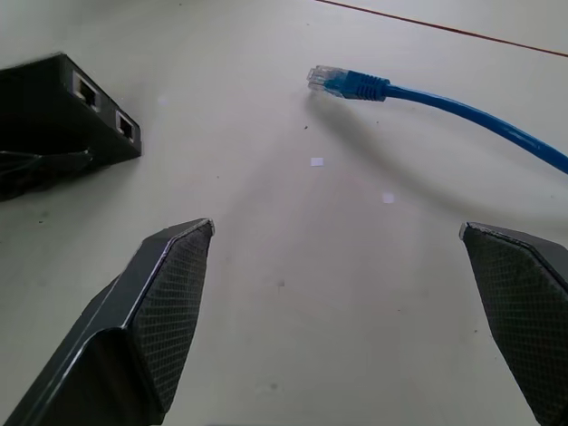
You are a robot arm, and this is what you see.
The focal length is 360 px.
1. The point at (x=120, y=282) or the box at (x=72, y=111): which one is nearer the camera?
The point at (x=120, y=282) is nearer the lens.
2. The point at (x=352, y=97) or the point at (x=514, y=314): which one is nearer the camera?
The point at (x=514, y=314) is nearer the lens.
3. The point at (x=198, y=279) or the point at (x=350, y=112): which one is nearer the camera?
The point at (x=198, y=279) is nearer the lens.
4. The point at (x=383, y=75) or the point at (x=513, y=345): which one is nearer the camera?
The point at (x=513, y=345) is nearer the lens.
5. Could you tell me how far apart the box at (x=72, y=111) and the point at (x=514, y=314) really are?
About 17.8 cm apart.
